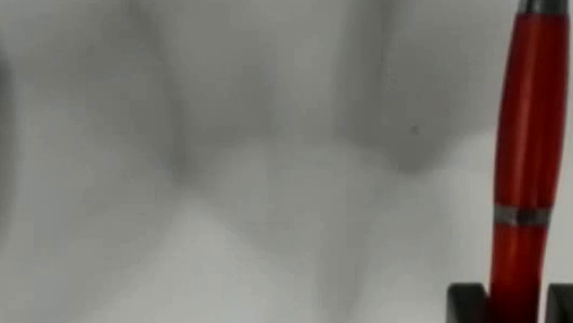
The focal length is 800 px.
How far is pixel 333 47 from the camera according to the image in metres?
0.236

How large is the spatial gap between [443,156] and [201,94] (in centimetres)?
7.5

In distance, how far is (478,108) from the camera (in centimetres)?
23.9

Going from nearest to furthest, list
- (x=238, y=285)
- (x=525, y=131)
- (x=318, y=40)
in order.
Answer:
1. (x=525, y=131)
2. (x=318, y=40)
3. (x=238, y=285)

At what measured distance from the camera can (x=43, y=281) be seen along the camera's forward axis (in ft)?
0.863

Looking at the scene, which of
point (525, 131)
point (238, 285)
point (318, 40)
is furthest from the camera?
point (238, 285)

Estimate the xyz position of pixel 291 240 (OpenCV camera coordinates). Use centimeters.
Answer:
(0.2, 2.5, 25.5)

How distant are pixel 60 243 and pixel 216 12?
3.48 inches

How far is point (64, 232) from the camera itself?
258 millimetres

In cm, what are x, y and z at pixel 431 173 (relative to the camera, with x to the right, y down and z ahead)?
(4.5, 0.4, 24.6)

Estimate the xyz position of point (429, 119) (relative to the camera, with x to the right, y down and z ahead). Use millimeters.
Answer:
(43, -13, 241)

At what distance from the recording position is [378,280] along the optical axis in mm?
257

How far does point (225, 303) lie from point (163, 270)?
0.074 ft

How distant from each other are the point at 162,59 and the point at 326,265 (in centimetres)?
8.1

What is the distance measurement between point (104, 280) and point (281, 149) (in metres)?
0.073

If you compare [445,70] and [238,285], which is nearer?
[445,70]

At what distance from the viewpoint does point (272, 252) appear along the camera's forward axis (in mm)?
256

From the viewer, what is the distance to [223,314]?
0.865ft

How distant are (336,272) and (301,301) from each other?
1.6cm

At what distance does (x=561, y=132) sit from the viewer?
0.504ft

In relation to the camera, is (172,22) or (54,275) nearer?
(172,22)

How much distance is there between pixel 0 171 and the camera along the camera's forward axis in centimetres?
25.3
